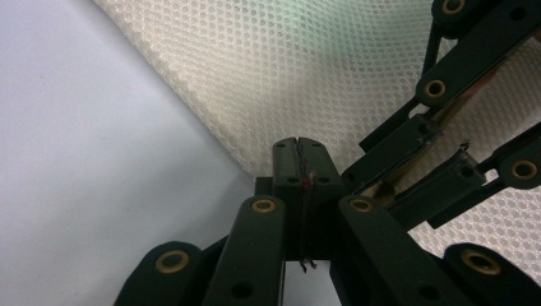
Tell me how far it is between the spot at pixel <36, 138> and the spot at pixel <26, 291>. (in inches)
2.2in.
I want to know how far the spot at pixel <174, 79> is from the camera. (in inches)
4.8in.
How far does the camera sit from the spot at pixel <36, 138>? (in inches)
4.3in.
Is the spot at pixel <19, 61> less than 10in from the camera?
Yep.
